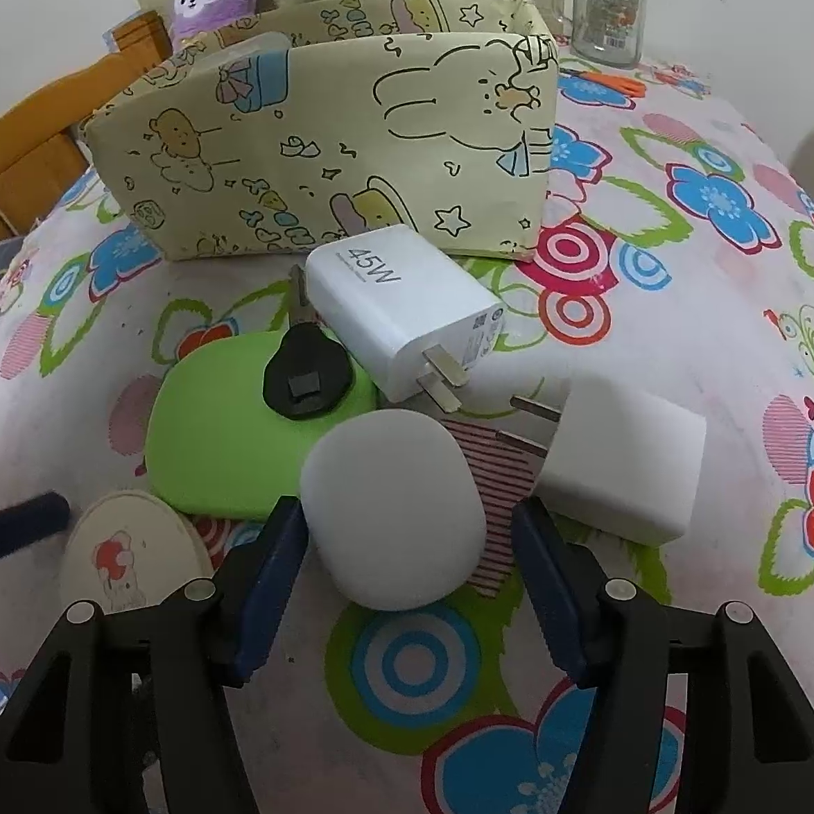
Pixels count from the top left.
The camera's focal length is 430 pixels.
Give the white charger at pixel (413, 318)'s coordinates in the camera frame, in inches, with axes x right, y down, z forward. (0.1, -0.9, 4.8)
